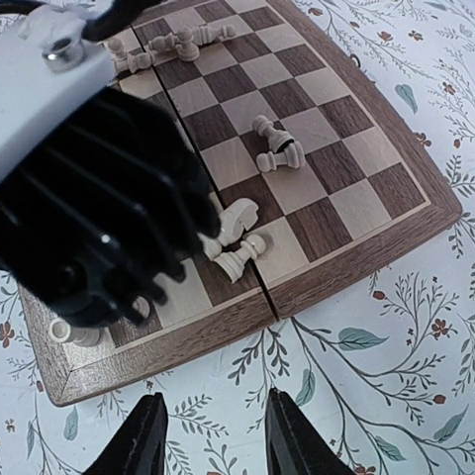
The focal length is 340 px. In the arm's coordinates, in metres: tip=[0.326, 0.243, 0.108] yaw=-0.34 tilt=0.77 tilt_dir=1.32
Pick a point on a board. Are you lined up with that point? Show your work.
Board: pixel (369, 197)
Spot straight below the gripper: (229, 377)
Gap right in the image ~ 0.091 m
Gap up in the image ~ 0.098 m
Image right, in the arm's axes = (cos(yaw), sin(yaw)) = (cos(-0.34), sin(-0.34)) = (0.943, -0.333)
Image up, in the arm's axes = (-sin(yaw), cos(yaw)) = (0.333, 0.943)
Move = gap right * image right + gap up * image up = 0.091 * (0.943, -0.333) + 0.098 * (0.333, 0.943) = (0.118, 0.062) m
Goal = tip + move = (0.326, 0.243) + (0.118, 0.062) = (0.444, 0.305) m
Distance to move = sqrt(0.118**2 + 0.062**2) = 0.133 m
Lined up (within 0.02 m)? 0.133 >= 0.02, so no
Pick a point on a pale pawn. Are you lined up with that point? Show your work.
Pale pawn: pixel (277, 138)
Spot straight below the gripper: (229, 377)
Gap right in the image ~ 0.037 m
Gap up in the image ~ 0.133 m
Image right, in the arm's axes = (cos(yaw), sin(yaw)) = (cos(-0.34), sin(-0.34)) = (0.943, -0.333)
Image up, in the arm's axes = (-sin(yaw), cos(yaw)) = (0.333, 0.943)
Move = gap right * image right + gap up * image up = 0.037 * (0.943, -0.333) + 0.133 * (0.333, 0.943) = (0.079, 0.113) m
Goal = tip + move = (0.326, 0.243) + (0.079, 0.113) = (0.405, 0.356) m
Distance to move = sqrt(0.079**2 + 0.113**2) = 0.138 m
Lined up (within 0.02 m)? 0.138 >= 0.02, so no
